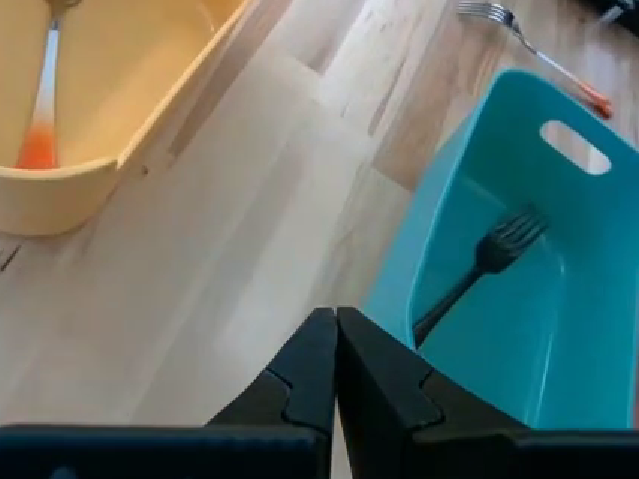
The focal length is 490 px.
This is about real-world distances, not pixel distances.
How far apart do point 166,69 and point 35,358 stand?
0.163 meters

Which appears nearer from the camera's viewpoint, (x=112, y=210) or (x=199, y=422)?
(x=199, y=422)

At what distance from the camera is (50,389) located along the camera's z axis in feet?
0.591

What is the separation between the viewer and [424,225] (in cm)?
20.0

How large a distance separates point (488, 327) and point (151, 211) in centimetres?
19.8

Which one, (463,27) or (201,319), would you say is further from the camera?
(463,27)

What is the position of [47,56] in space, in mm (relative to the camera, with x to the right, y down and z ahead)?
(-134, -90, 231)

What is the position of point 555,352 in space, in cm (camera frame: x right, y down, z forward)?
(14.1, 6.8, 29.4)

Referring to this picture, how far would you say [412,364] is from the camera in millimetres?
77

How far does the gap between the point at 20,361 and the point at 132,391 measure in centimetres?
4.4

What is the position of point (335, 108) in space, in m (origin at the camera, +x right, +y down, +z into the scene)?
(0.010, -0.083, 0.308)

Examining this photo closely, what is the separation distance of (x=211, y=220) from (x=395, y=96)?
16.9 centimetres

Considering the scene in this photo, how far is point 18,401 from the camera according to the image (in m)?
0.174

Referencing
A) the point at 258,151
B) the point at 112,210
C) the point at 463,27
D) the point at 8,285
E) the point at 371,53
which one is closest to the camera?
the point at 8,285

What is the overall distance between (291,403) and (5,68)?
237mm

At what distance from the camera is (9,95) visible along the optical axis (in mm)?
217

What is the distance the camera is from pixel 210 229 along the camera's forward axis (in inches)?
9.33

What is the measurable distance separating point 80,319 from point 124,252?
3.6 cm

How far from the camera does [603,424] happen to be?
0.241 m

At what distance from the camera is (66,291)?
0.647 feet

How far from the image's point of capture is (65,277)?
0.653ft

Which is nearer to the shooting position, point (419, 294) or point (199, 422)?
point (199, 422)

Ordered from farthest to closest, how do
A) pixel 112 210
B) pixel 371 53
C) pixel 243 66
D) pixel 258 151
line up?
pixel 371 53
pixel 243 66
pixel 258 151
pixel 112 210
